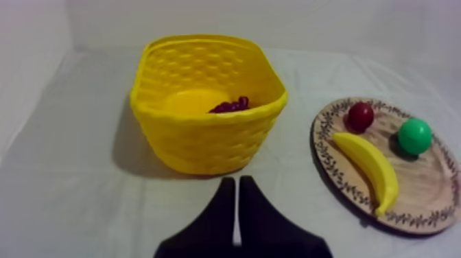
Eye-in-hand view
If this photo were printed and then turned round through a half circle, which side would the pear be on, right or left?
left
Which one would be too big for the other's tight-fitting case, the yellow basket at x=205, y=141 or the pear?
the yellow basket
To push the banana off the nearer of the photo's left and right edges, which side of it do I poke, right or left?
left
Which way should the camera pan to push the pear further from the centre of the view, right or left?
left
